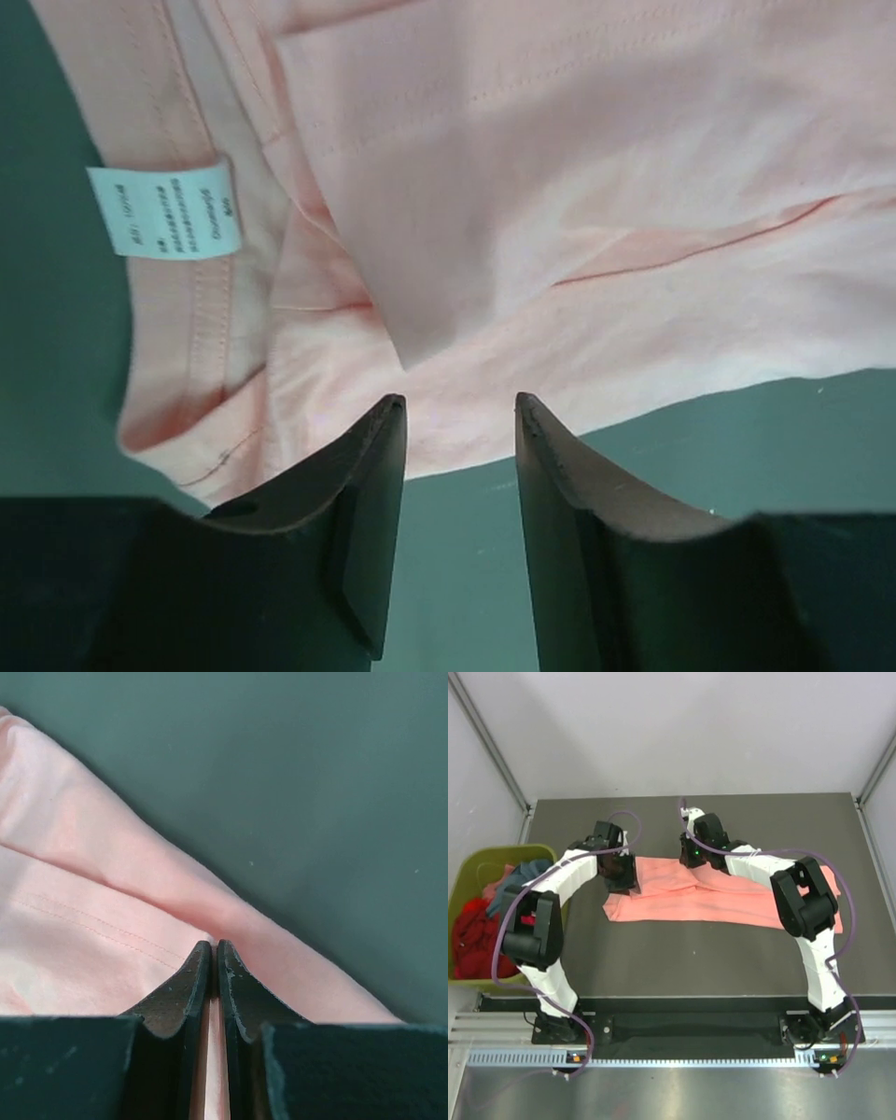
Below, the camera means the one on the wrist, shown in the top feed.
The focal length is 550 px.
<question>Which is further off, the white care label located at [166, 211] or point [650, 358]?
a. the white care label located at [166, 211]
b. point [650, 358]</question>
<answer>b. point [650, 358]</answer>
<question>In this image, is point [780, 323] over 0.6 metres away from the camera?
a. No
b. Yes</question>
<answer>a. No</answer>
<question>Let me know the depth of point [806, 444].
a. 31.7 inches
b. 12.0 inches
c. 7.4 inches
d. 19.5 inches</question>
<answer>b. 12.0 inches</answer>
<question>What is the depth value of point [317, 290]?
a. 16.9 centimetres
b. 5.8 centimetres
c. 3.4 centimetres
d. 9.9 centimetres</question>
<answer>a. 16.9 centimetres</answer>
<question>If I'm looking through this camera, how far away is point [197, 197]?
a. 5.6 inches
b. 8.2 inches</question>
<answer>a. 5.6 inches</answer>
